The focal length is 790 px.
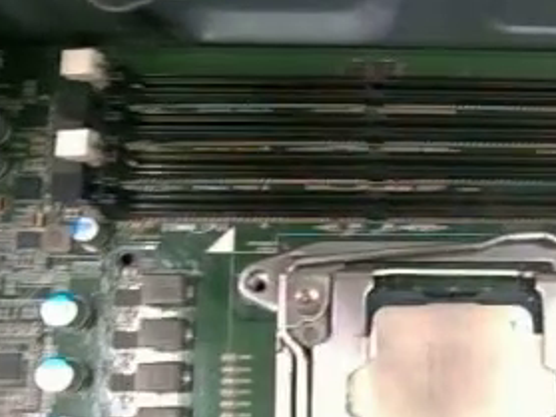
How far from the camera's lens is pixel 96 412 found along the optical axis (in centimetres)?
19.3

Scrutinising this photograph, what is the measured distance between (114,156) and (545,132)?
0.350ft

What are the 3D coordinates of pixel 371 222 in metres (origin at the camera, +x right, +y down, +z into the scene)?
(0.024, 0.003, 0.197)

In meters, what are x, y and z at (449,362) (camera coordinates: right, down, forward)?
(0.040, 0.036, 0.179)

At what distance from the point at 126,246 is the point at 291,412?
0.058 meters

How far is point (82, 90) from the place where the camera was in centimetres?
19.5

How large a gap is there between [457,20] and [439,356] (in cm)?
8.4

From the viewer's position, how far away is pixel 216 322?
19.5cm

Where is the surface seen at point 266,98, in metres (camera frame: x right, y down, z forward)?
(-0.002, -0.028, 0.206)

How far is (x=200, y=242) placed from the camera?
0.201 m

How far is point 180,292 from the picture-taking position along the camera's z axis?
194 millimetres

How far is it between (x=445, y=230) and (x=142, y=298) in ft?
0.246

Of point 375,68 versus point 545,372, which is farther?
point 375,68

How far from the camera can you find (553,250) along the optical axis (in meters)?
0.188

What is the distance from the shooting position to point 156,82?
0.209 meters

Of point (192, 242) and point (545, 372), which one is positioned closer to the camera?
point (545, 372)

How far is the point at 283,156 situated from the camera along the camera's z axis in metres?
0.202

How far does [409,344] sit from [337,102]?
0.212ft

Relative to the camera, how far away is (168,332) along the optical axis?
0.191 m

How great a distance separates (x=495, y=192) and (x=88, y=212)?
0.099 metres
